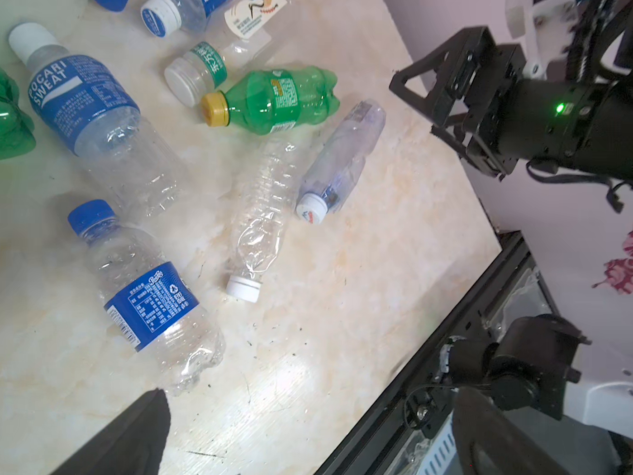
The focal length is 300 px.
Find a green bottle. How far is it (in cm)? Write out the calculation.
Position in the image: (277, 100)
Edges: (201, 107), (335, 96)
Size in pixels = √((335 - 201)² + (107 - 96)²) = 134 px
Actual size ≈ 15.4 cm
Depth = focal length × actual size / size in pixels = 300 × 15.4 / 134 = 34.5 cm
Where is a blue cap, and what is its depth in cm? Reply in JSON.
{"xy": [96, 211], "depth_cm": 23.8}
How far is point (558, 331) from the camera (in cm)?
33.0
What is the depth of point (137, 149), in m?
0.246
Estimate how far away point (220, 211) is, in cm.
32.1
